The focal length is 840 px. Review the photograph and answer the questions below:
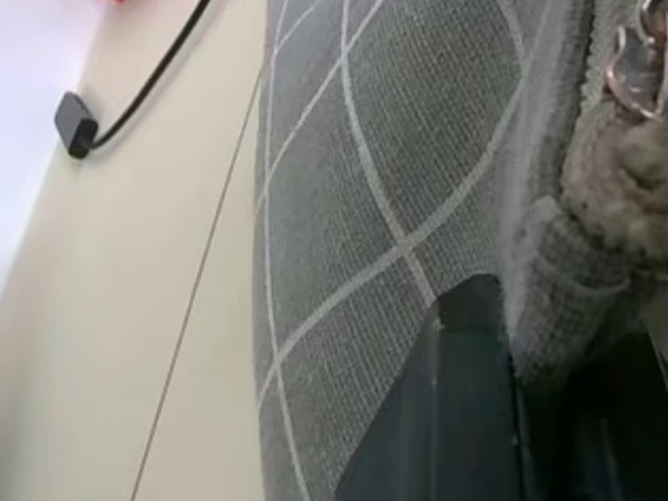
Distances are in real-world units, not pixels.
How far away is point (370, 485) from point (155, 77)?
0.46 metres

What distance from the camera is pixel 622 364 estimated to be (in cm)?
6.7

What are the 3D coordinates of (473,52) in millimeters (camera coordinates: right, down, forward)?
(20, -29, 119)

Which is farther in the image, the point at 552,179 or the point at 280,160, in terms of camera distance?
the point at 280,160

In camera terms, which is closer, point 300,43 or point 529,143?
point 529,143

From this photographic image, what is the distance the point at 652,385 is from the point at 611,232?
1.5cm

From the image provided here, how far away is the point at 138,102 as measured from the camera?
20.31 inches

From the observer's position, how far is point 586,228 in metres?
0.06

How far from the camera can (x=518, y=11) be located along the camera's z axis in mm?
110

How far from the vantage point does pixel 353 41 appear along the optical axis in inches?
5.70

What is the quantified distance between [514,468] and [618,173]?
0.076 feet

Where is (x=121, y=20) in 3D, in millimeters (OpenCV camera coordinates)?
(-149, -165, 625)

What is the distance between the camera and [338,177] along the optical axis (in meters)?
0.14

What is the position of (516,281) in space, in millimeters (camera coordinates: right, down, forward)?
(15, 3, 67)

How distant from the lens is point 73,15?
0.66 meters

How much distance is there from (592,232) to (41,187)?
2.071 ft

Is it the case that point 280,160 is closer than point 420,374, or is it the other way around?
point 420,374

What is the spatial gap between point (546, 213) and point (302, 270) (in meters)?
0.08

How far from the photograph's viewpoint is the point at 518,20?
4.35 inches

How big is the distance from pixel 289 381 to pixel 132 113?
1.373 ft

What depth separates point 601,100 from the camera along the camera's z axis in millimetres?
64
